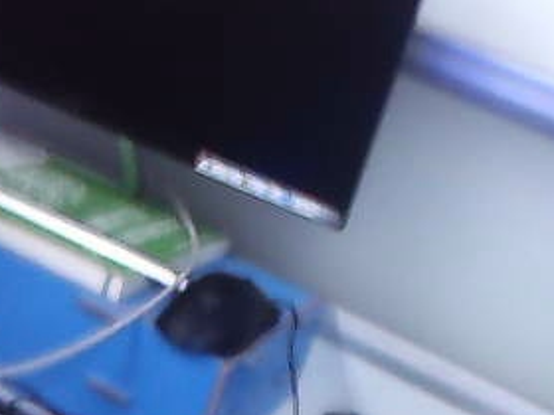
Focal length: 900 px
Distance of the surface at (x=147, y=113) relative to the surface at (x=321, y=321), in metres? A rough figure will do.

Close to 0.25 m.

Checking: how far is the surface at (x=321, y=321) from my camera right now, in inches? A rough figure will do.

The depth is 34 in.

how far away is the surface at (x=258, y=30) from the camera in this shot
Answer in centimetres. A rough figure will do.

Depth: 72 cm.

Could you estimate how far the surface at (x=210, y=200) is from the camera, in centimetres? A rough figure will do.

Estimated at 90 cm.

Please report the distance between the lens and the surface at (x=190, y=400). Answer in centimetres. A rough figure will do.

The surface at (x=190, y=400) sits about 70 cm away.

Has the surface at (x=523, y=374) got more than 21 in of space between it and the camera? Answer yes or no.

yes

